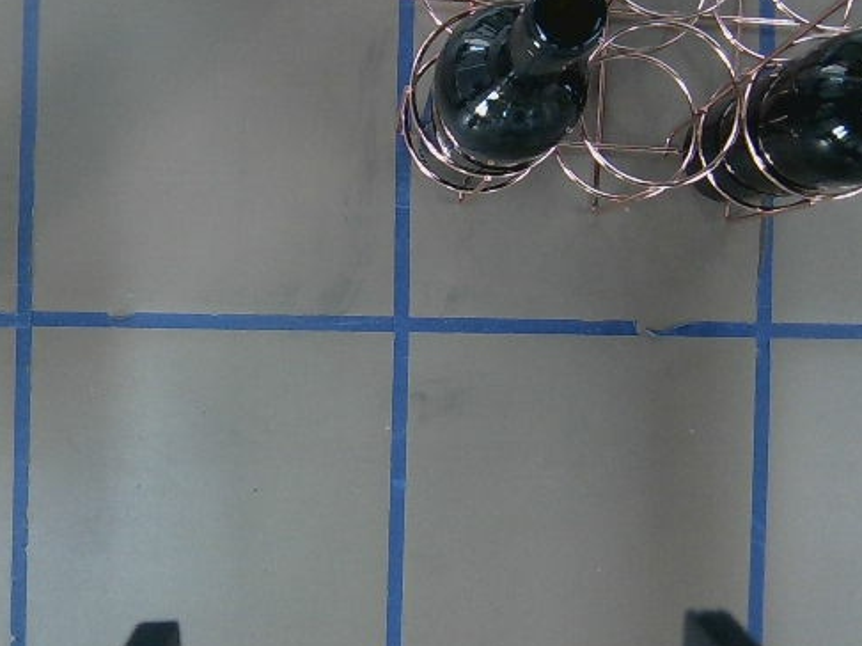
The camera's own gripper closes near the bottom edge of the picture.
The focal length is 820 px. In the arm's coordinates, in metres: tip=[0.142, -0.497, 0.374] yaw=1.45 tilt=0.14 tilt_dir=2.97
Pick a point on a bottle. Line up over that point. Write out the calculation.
Bottle: pixel (836, 118)
Spot straight below the gripper: (383, 443)
Error right in the picture ≈ 0.205 m
Error up in the picture ≈ 0.160 m
Picture right, in the arm's axes = (cos(yaw), sin(yaw)) = (cos(1.45), sin(1.45)) = (0.121, 0.993)
Picture up, in the arm's axes = (-sin(yaw), cos(yaw)) = (-0.993, 0.121)
Move = error right * picture right + error up * picture up = 0.205 * (0.121, 0.993) + 0.160 * (-0.993, 0.121) = (-0.134, 0.223) m
New position = tip + move = (0.142, -0.497) + (-0.134, 0.223) = (0.008, -0.274) m
Distance to move = sqrt((-0.134)^2 + 0.223^2) = 0.260 m
Lined up to begin with (within 0.02 m)? 0.260 >= 0.02, so no
